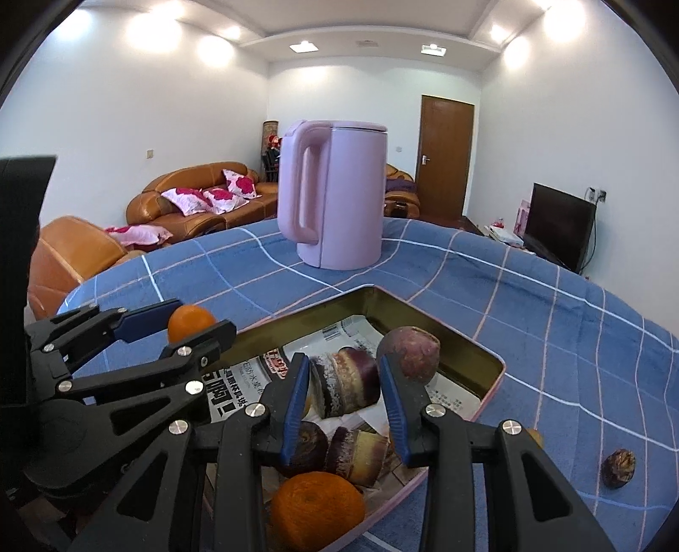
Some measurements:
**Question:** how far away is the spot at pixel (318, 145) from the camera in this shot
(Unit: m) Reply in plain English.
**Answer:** The depth of the spot at pixel (318, 145) is 0.301 m.

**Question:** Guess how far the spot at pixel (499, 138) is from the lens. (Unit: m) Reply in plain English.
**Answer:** The estimated depth of the spot at pixel (499, 138) from the camera is 2.489 m.

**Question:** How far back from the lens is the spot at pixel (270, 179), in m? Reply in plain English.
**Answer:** Seen from the camera, the spot at pixel (270, 179) lies at a depth of 3.730 m.

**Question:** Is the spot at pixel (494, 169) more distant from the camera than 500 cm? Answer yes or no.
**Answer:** No.

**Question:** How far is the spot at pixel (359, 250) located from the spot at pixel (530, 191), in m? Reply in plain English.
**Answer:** A straight line from the spot at pixel (359, 250) to the spot at pixel (530, 191) would be 2.391 m long.

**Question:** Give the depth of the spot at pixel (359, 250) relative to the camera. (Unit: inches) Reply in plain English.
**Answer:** Measured from the camera, the spot at pixel (359, 250) is 14.9 in away.

